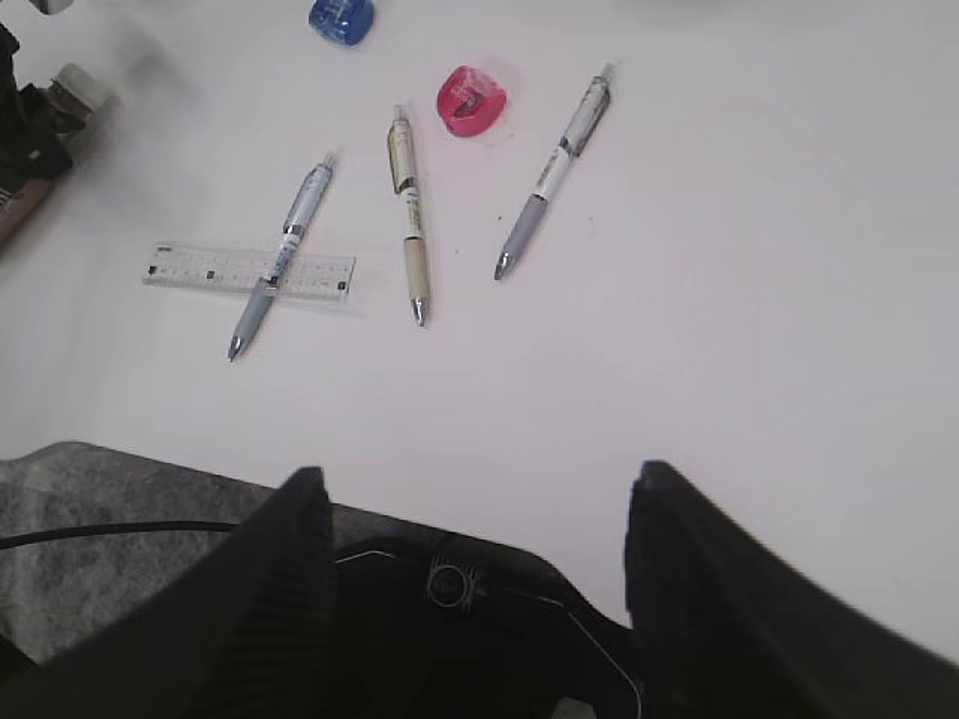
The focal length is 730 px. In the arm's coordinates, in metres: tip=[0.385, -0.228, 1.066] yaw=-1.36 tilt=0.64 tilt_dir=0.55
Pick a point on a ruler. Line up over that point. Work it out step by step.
Ruler: at (210, 268)
Where the gripper would land: (596, 466)
Error right in the image ≈ -0.249 m
Error up in the image ≈ 0.131 m
Image right, in the arm's axes = (cos(yaw), sin(yaw)) = (cos(-1.36), sin(-1.36)) = (0.209, -0.978)
Image up, in the arm's axes = (-sin(yaw), cos(yaw)) = (0.978, 0.209)
Move = error right * image right + error up * image up = -0.249 * (0.209, -0.978) + 0.131 * (0.978, 0.209) = (0.076, 0.271) m
Target = tip + move = (0.385, -0.228) + (0.076, 0.271) = (0.461, 0.043) m
Distance to move = sqrt(0.076^2 + 0.271^2) = 0.281 m
Lined up before moving (within 0.02 m)? 0.281 >= 0.02, so no
